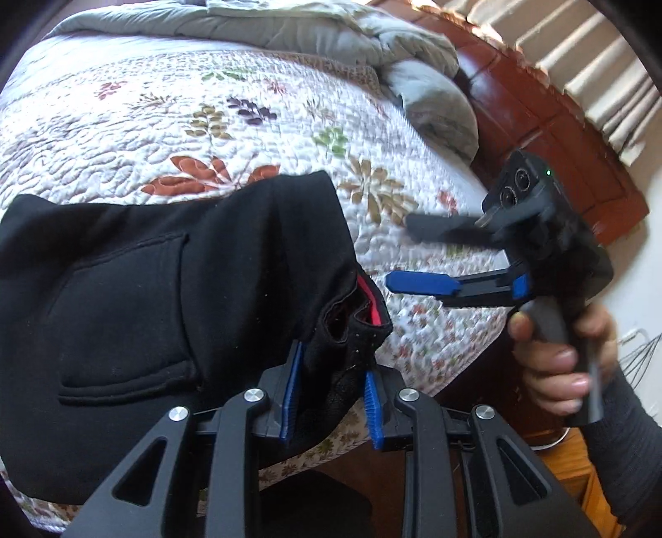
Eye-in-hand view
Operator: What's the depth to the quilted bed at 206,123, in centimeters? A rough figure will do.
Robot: 24cm.
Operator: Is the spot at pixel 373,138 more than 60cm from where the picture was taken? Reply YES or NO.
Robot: NO
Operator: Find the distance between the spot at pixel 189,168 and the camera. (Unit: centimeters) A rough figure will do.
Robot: Approximately 20cm.
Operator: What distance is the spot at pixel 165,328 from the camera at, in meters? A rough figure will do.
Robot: Close to 0.11m.
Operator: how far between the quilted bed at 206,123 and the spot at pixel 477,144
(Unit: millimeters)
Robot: The distance is about 832mm.
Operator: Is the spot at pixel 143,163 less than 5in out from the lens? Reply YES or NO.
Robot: NO
